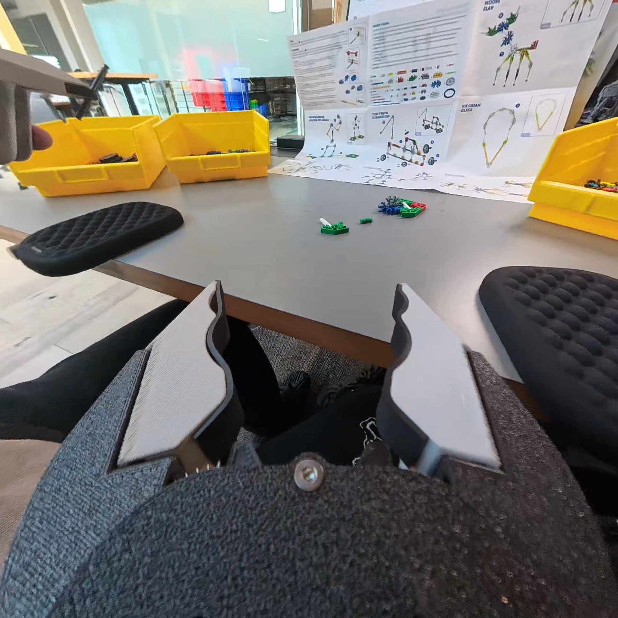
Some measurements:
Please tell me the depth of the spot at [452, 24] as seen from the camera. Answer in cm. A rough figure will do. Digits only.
47

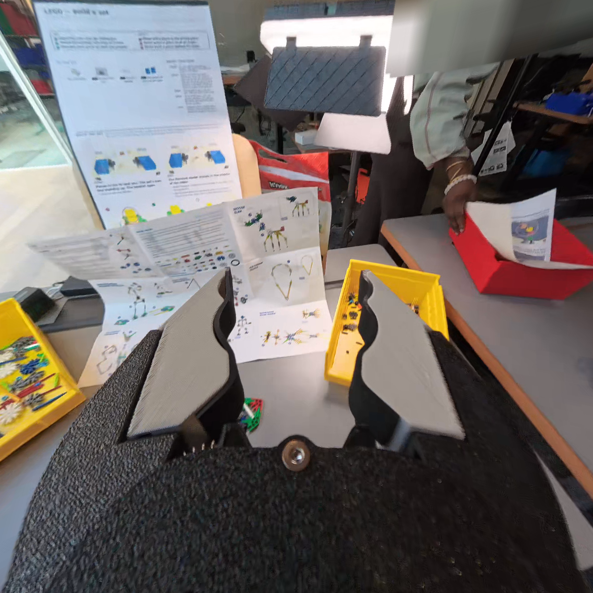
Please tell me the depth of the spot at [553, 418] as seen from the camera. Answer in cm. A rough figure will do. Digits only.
41

